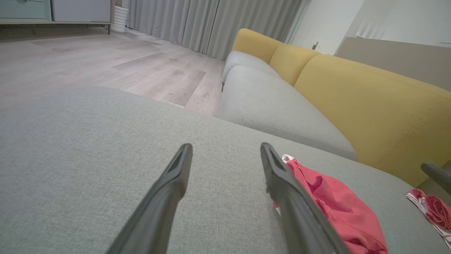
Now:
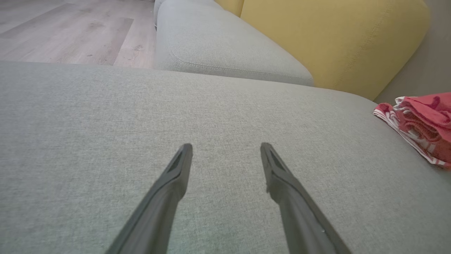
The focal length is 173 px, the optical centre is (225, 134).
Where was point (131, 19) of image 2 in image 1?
[204, 72]
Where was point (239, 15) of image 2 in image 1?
[293, 85]
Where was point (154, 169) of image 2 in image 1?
[239, 185]
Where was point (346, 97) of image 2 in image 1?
[382, 176]
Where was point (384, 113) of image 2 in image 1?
[417, 198]
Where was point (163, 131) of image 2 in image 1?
[243, 165]
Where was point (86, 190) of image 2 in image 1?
[207, 185]
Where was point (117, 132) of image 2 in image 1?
[219, 159]
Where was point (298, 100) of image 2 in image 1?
[335, 168]
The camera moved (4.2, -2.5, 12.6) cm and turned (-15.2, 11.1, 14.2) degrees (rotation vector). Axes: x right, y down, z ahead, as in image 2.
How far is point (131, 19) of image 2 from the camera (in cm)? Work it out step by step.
Match in image 1: (204, 72)
Lens distortion: small
Without the rotation = (204, 72) rotated by (15.2, -11.1, -14.2) degrees = (139, 22)
Shift in x = 139 - 131 = 8 px, too small to triangulate
Estimated depth ≈ 176.5 cm
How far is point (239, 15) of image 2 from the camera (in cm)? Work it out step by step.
Match in image 1: (293, 85)
Lens distortion: small
Without the rotation = (293, 85) rotated by (15.2, -11.1, -14.2) degrees = (242, 22)
Shift in y = 22 - 15 = 7 px, too small to triangulate
Estimated depth ≈ 142.7 cm
